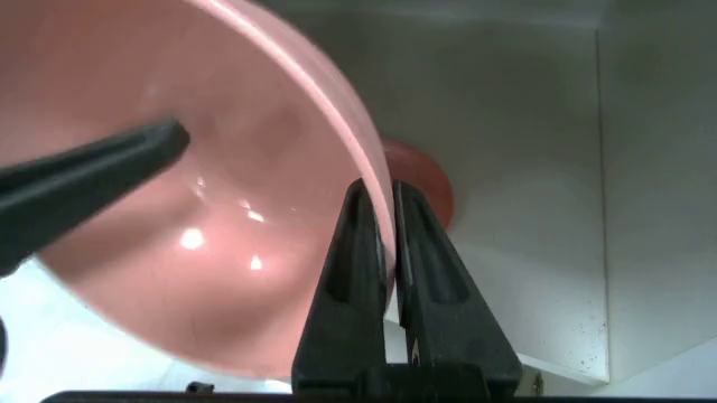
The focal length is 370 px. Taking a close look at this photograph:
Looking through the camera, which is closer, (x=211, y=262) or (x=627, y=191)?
(x=211, y=262)

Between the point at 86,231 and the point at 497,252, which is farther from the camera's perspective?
the point at 497,252

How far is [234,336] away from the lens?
0.517 feet

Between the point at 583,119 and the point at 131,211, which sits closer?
the point at 131,211

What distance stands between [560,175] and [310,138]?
34.2 cm

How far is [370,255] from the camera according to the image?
9.2cm

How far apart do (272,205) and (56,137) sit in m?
0.086

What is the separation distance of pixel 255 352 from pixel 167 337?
41 mm

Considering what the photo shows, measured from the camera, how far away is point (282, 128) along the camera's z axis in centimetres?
14.6

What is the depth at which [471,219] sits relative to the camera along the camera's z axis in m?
0.365

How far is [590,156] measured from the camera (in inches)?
15.77

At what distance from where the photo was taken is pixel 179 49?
0.130m

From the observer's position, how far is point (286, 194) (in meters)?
0.163

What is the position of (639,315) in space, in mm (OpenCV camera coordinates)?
(181, 74, 234)

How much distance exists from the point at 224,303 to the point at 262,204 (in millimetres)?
48

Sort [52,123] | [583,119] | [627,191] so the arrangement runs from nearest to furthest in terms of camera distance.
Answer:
[52,123]
[627,191]
[583,119]

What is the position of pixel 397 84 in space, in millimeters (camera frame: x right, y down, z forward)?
(56, -164, 520)

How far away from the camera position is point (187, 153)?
0.165 metres

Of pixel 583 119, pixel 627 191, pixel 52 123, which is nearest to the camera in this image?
pixel 52 123

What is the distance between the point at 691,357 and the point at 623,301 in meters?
0.087

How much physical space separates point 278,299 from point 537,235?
275 millimetres

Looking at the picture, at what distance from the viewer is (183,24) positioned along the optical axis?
0.121 metres

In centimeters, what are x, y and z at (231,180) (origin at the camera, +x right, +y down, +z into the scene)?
(-5.9, -0.9, 17.0)
